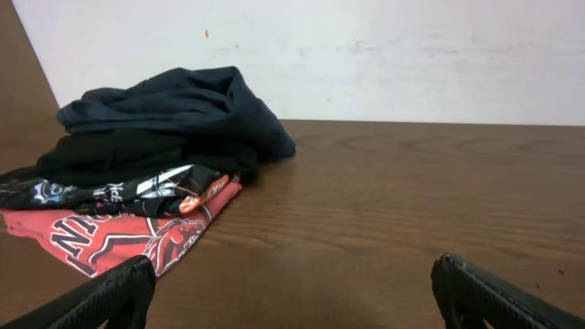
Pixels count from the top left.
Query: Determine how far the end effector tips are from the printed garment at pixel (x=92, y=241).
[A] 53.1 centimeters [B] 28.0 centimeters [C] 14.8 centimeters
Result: B
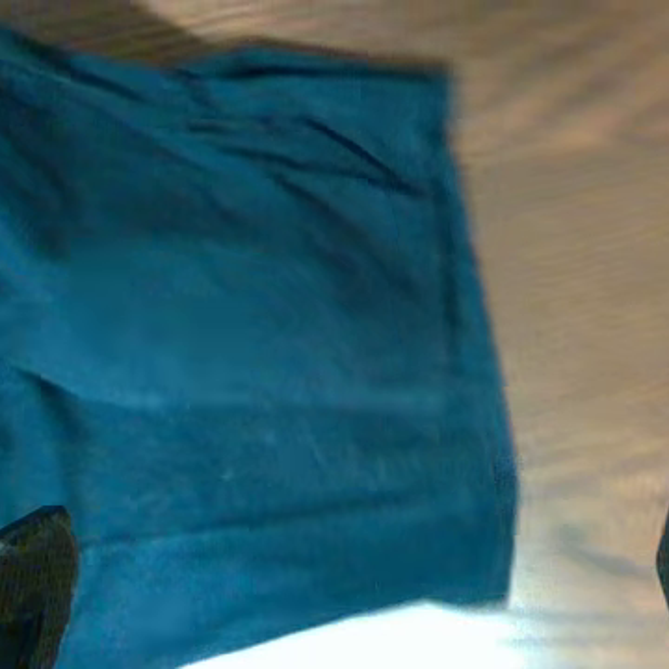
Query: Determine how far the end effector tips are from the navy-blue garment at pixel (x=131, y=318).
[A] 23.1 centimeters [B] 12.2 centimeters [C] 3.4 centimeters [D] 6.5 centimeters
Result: A
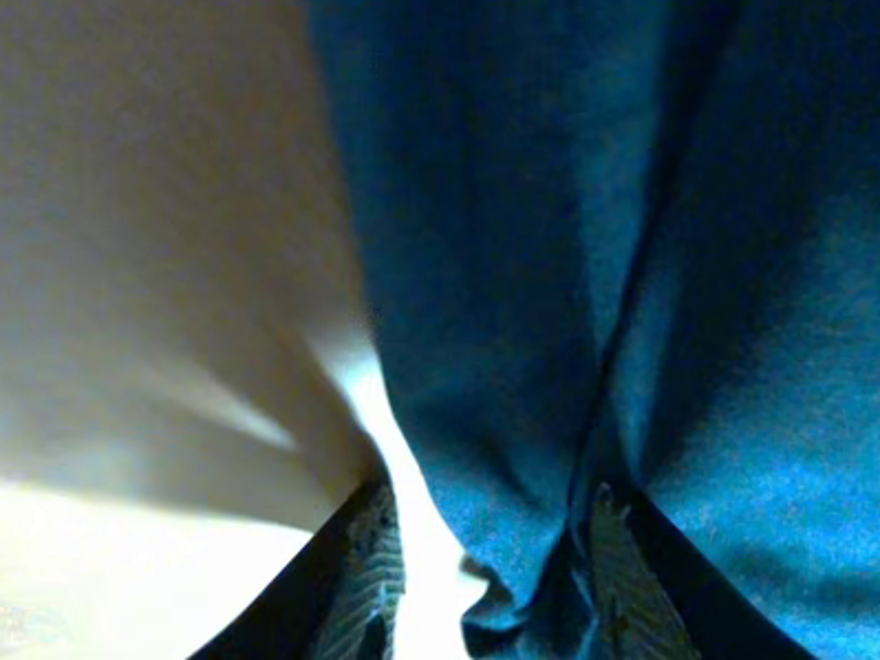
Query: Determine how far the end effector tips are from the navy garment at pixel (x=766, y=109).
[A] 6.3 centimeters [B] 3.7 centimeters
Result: A
